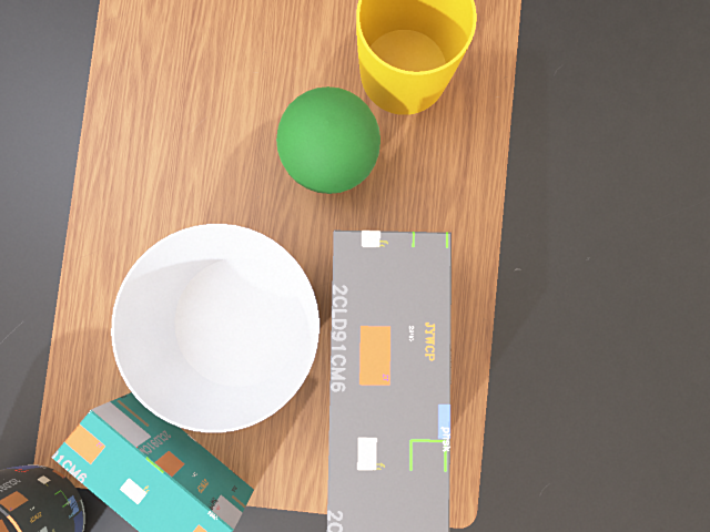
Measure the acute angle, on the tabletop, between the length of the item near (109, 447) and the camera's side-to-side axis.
Approx. 39 degrees.
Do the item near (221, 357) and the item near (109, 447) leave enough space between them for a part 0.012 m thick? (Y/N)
Y.
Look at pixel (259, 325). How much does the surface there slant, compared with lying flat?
Approx. 0 degrees.
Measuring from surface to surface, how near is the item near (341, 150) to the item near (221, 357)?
Approx. 0.040 m.
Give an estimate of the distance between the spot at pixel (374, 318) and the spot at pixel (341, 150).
Approx. 0.095 m.
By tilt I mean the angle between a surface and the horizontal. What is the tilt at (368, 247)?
Approx. 0 degrees.
